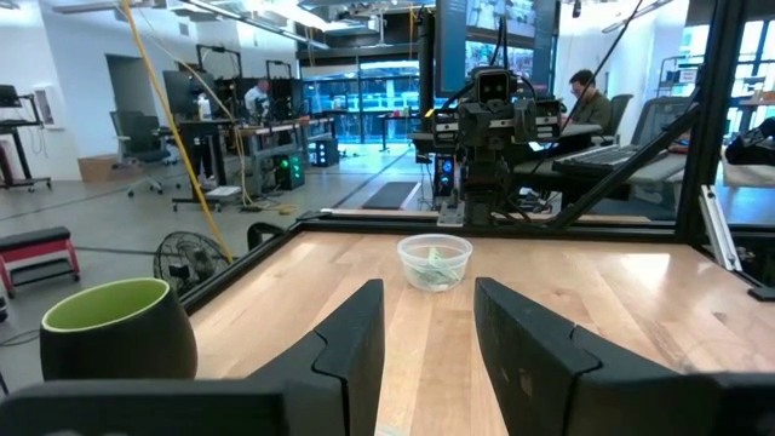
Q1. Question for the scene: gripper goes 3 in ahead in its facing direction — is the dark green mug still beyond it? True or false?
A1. true

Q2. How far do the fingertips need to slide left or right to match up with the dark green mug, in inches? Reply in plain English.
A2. It's 8.2 in to the left.

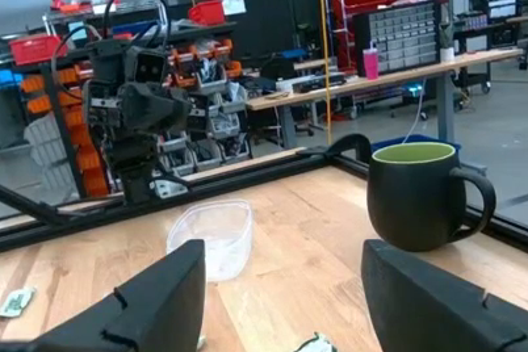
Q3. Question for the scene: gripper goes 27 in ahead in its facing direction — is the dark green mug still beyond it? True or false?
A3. false

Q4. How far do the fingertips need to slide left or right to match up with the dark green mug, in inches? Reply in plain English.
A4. It's 6.5 in to the right.

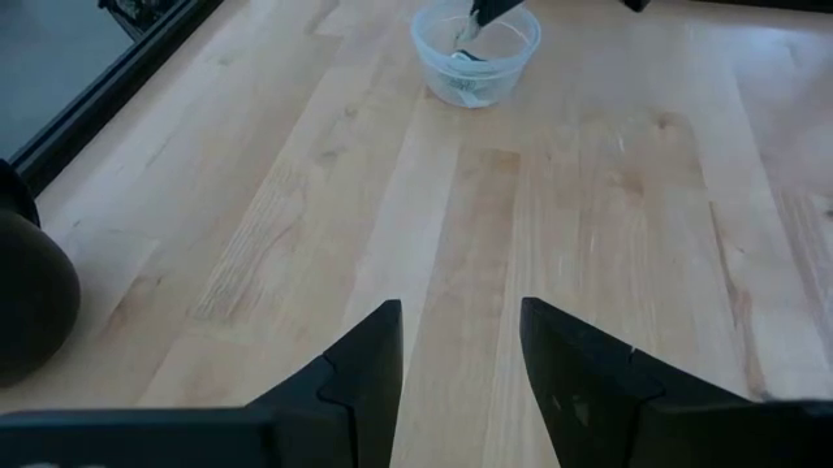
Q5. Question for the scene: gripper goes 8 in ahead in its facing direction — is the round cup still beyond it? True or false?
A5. true

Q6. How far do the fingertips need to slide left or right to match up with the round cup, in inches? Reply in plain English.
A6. It's 1.2 in to the right.

